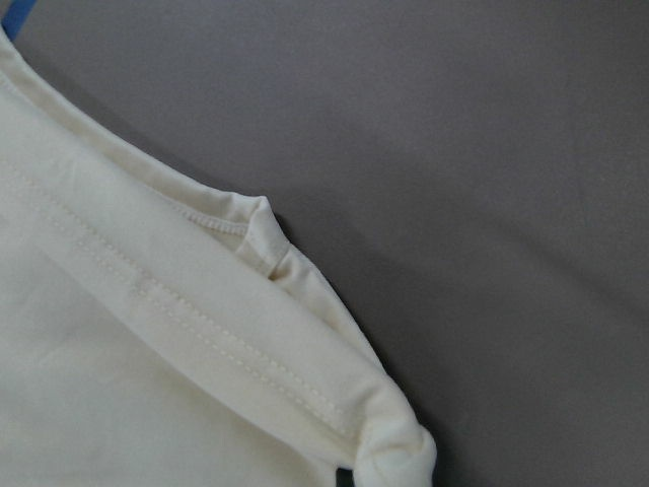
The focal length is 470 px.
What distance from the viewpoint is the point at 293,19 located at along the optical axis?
18.2 cm

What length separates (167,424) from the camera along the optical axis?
185 millimetres

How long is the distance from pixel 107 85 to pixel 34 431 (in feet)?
0.488

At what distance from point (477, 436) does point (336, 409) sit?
5.7 cm

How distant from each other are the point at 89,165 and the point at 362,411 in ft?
0.469

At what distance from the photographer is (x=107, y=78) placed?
7.72 inches

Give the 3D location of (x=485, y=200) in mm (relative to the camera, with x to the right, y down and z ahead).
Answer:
(59, -15, 172)

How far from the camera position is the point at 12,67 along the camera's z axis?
0.201 meters

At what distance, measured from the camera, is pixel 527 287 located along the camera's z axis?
0.171 metres

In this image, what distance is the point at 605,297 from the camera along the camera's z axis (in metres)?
0.166

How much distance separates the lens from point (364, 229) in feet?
0.591

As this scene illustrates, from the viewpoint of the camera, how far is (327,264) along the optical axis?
0.183 metres

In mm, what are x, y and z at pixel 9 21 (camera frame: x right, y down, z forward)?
(-138, -96, 204)

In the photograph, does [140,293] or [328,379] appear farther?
[140,293]

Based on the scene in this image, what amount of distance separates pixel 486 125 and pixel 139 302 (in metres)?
0.148

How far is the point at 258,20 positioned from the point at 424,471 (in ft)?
0.575

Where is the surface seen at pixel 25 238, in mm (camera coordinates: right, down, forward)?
(-128, -1, 200)

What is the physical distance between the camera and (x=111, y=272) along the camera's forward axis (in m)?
0.187
